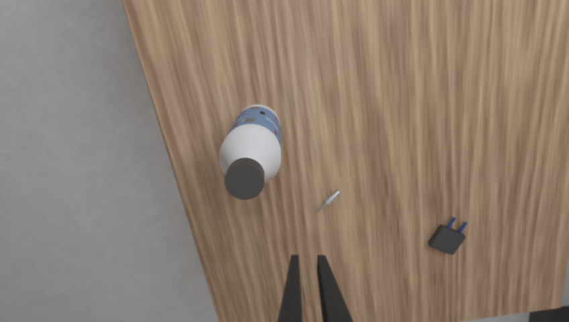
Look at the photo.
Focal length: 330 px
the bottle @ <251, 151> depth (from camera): 10.4 in.
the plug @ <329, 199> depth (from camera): 17.1 in.
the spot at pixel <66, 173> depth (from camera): 46.2 in.
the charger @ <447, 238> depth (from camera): 17.8 in.
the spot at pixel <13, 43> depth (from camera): 40.3 in.
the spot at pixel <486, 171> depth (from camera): 17.1 in.
